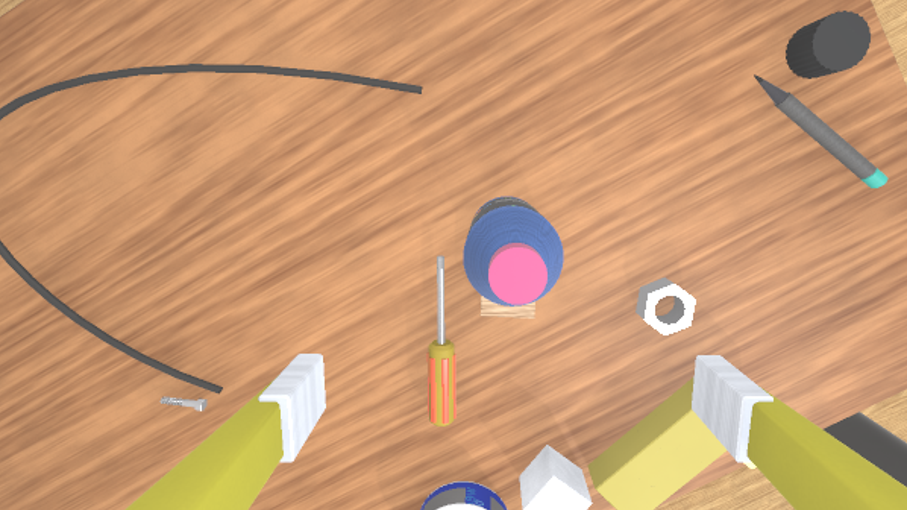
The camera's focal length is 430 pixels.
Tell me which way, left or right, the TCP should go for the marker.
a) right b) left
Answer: a
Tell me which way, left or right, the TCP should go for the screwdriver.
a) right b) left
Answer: b
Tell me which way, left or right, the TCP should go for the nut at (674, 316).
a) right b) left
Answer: a
